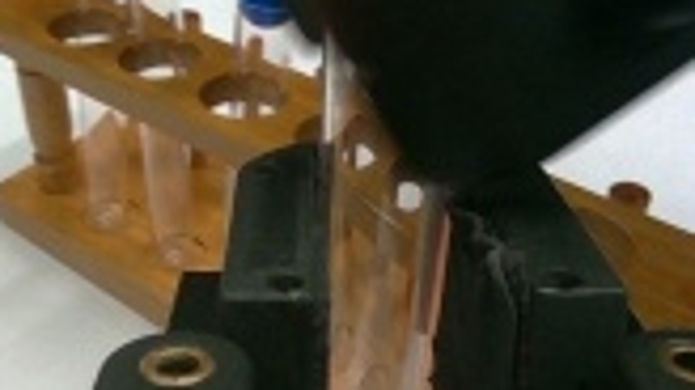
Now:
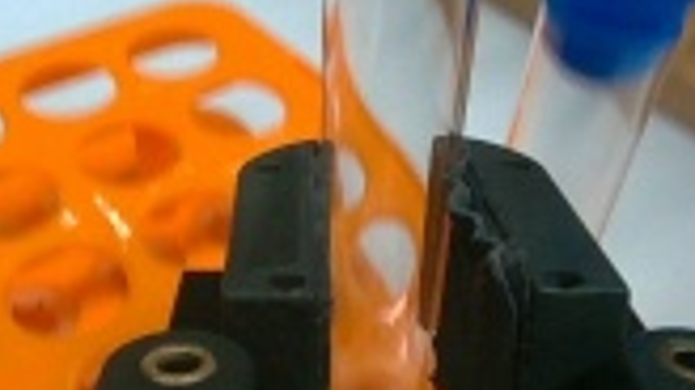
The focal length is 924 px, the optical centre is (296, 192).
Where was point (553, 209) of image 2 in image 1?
on the gripper
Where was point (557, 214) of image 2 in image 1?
on the gripper
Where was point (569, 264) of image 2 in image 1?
on the gripper
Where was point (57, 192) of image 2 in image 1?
out of view
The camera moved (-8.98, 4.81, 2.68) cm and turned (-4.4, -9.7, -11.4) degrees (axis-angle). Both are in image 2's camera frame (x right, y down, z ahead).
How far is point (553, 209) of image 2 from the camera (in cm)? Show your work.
In image 1: it moves with the camera, so can't triangulate
Depth ~ 8.4 cm
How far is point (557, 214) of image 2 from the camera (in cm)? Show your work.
In image 1: it moves with the camera, so can't triangulate
Depth ~ 8.4 cm
